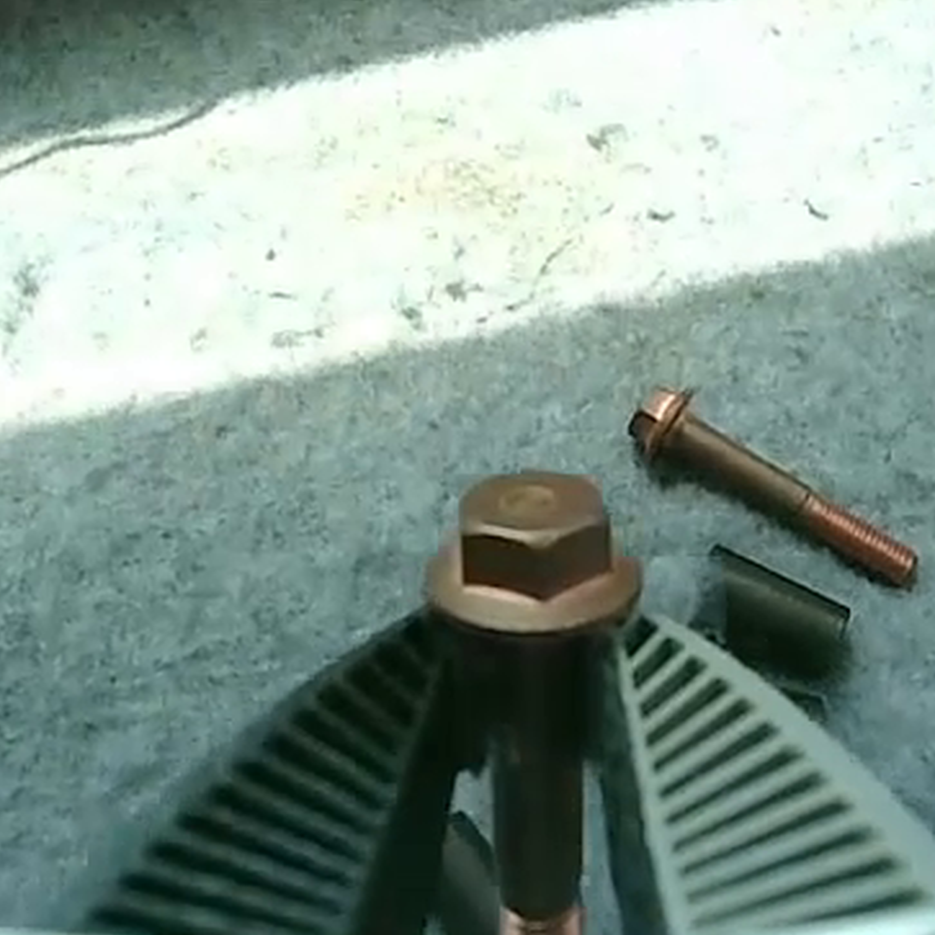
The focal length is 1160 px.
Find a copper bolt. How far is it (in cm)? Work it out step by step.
Location: (668, 431)
Opposite edges: (642, 408), (881, 579)
Span in the image = √((881 - 642)² + (579 - 408)²) = 294 px
Actual span ≈ 6.9 cm
Depth = focal length · actual span / span in the image = 1160 · 6.9 / 294 = 27.2 cm
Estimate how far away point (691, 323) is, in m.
0.30
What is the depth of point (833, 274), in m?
0.31
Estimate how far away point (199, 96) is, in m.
0.33
